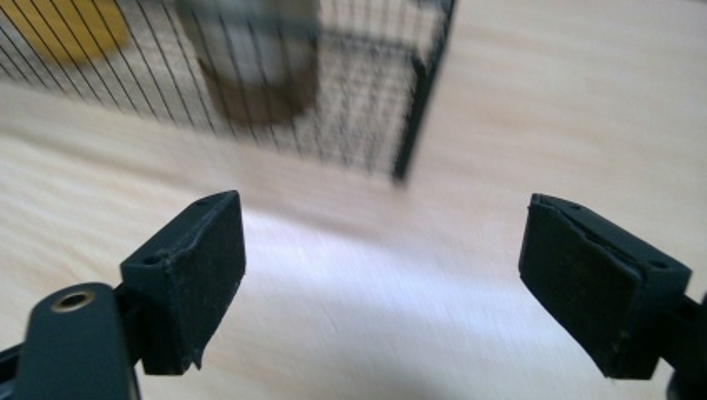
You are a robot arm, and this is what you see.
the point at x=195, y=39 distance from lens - 0.169m
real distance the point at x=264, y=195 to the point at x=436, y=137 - 0.106m
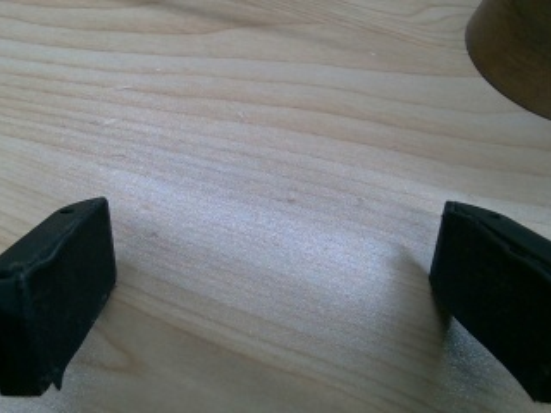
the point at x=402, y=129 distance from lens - 0.126m
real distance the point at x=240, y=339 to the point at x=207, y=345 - 0.008m
